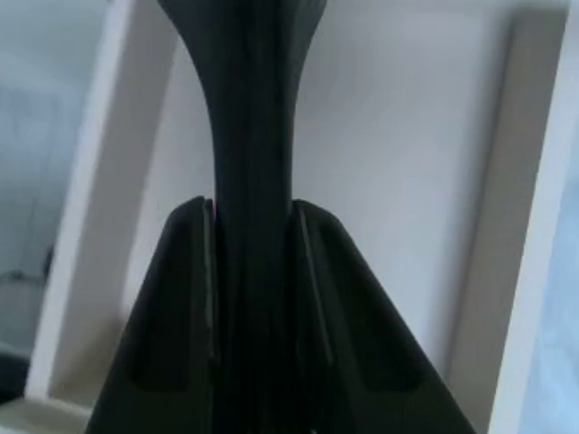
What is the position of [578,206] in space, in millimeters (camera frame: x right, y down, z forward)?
(413, -14, 882)

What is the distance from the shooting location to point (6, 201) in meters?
0.933

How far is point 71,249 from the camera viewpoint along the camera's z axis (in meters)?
0.420

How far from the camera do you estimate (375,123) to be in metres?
0.554

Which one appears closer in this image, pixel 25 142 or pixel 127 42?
pixel 127 42

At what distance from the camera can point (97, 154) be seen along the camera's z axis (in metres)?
0.429

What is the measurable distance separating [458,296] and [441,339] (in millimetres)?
42

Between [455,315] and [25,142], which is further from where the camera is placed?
[25,142]

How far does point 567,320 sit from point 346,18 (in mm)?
570

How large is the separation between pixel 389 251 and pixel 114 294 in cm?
26.2

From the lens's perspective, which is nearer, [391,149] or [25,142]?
[391,149]

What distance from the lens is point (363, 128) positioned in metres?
0.554

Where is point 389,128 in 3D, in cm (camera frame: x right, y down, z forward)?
(9.2, -8.3, 55.3)

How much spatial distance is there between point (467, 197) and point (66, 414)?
0.395 m

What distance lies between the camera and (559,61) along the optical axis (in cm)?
43.0

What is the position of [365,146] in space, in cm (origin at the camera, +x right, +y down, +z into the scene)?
(7.0, -6.7, 55.4)

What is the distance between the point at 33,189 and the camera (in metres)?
0.931

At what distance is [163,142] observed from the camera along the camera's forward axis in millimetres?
549

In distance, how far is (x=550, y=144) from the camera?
42.8 cm

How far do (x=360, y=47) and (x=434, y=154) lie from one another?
12.3 centimetres

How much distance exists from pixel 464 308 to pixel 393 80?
0.220 m
